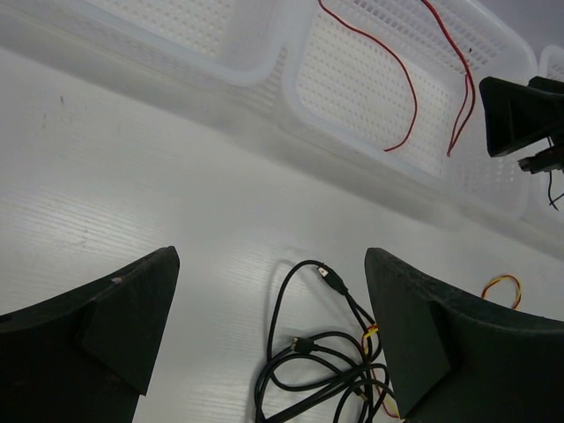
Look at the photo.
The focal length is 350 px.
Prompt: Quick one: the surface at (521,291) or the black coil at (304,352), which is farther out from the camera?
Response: The surface at (521,291) is farther.

